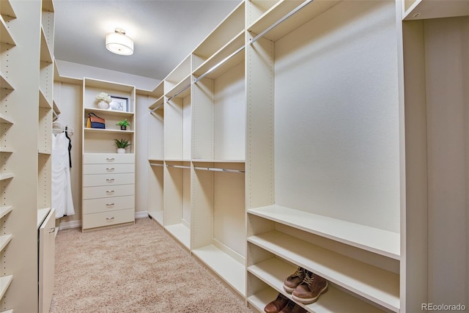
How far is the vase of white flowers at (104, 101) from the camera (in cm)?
318.9
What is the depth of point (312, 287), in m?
1.137
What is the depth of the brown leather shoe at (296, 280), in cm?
121.8
